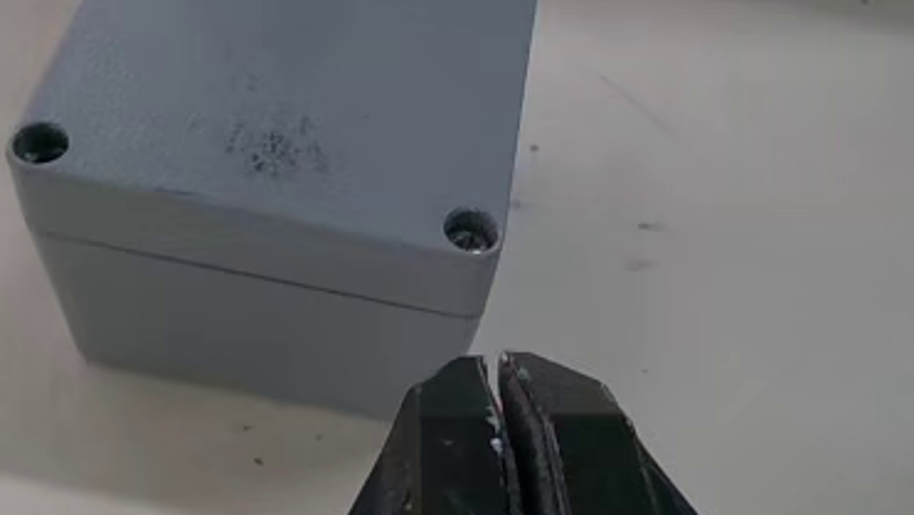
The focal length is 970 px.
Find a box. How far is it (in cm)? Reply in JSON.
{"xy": [262, 151], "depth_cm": 14.1}
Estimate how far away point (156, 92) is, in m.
0.145
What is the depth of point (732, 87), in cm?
23.9
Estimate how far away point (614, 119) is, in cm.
22.8
